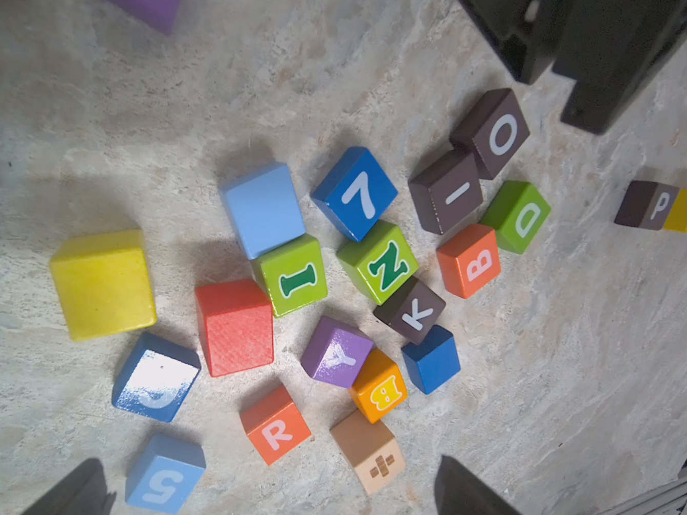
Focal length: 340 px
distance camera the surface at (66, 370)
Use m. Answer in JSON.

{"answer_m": 0.126}

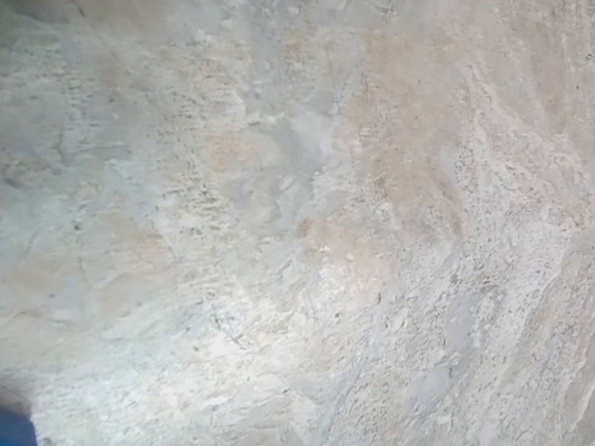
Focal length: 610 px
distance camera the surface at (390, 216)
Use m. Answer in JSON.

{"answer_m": 0.189}

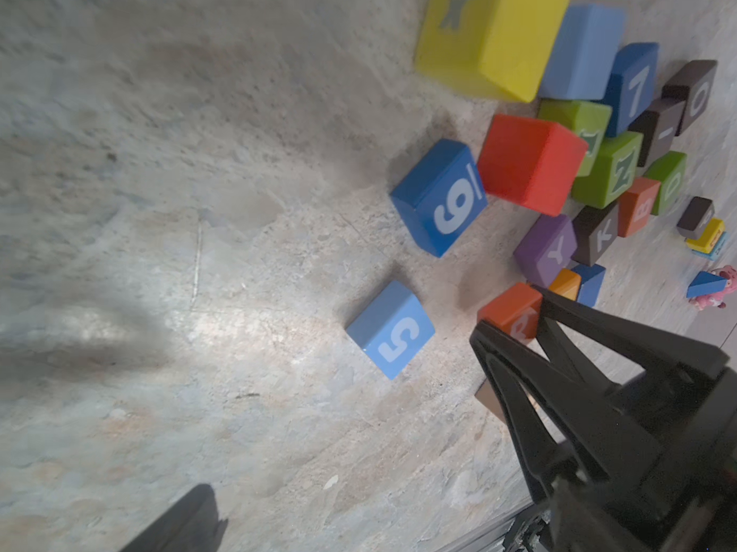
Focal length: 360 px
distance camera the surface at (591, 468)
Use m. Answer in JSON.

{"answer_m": 0.113}

